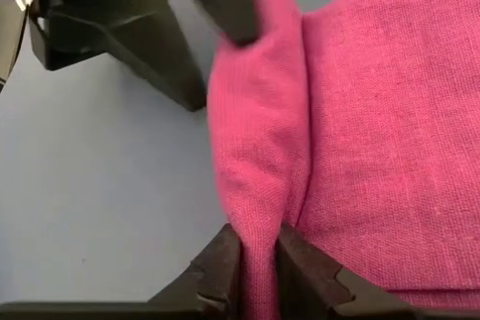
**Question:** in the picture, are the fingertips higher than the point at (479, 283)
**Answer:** yes

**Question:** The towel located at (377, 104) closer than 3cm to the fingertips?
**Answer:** no

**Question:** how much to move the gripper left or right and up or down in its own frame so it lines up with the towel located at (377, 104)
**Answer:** right 3.8cm, up 4.2cm

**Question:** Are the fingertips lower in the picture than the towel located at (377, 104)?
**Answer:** yes

